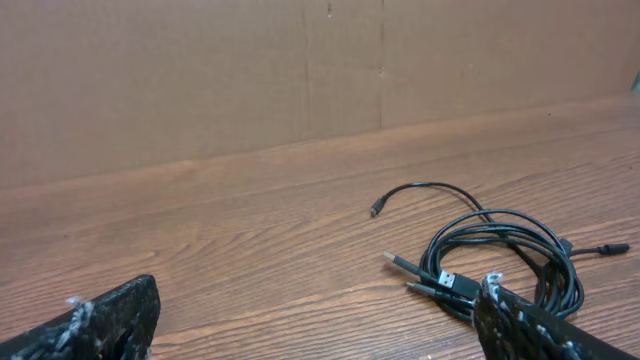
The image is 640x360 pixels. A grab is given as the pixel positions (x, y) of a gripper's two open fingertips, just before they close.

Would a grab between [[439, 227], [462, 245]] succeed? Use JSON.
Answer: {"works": true}

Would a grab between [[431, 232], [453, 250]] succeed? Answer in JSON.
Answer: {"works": true}

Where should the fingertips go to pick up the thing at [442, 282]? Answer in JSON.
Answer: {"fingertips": [[438, 225], [464, 247]]}

